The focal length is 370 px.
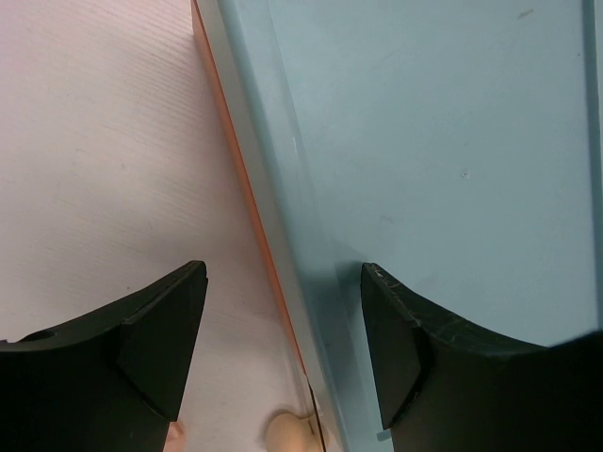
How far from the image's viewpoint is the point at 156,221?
26.5 centimetres

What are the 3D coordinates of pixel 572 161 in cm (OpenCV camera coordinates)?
(12.2, -3.0, 16.1)

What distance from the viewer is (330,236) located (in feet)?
0.463

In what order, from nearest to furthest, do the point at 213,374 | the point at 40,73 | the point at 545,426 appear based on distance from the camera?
the point at 545,426 < the point at 40,73 < the point at 213,374

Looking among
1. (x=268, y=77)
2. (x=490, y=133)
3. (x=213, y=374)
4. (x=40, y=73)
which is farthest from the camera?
(x=213, y=374)

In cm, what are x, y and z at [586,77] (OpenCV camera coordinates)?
(12.3, -6.4, 15.4)

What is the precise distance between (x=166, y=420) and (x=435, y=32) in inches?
6.27

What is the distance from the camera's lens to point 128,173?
10.00 inches

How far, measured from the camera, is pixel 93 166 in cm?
24.8

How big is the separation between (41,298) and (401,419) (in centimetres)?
26.1

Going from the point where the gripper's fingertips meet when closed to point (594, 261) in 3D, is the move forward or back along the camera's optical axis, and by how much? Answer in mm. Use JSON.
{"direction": "forward", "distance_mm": 25}

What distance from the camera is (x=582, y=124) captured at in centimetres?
15.9

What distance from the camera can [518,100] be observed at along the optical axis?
0.150 m

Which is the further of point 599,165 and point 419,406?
point 599,165

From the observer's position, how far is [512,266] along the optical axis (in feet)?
0.544

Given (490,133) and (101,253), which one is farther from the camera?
(101,253)

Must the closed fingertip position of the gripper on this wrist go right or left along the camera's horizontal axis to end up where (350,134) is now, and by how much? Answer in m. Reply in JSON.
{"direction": "right", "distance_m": 0.026}

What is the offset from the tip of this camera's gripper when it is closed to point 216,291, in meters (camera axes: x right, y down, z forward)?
(-0.055, 0.031, 0.136)

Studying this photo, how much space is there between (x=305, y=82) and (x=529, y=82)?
0.095 m

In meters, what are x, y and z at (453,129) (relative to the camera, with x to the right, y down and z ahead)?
(0.063, -0.040, 0.146)

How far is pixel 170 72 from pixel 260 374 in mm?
241

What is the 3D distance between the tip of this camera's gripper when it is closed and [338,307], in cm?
2.7

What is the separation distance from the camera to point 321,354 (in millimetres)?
150

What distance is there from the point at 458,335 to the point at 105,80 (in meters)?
0.257

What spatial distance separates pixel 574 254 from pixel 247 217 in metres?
0.200

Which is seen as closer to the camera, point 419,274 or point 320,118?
point 320,118

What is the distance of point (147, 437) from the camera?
94 mm
